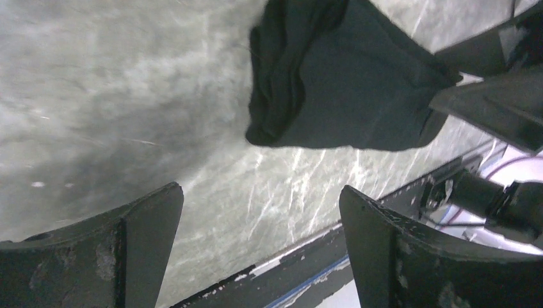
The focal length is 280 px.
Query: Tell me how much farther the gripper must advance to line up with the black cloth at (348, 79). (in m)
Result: Approx. 0.091 meters.
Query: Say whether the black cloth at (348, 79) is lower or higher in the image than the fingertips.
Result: Higher.
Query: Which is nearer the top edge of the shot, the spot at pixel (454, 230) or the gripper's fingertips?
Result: The gripper's fingertips.
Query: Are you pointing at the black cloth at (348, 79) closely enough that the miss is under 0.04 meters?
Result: No.
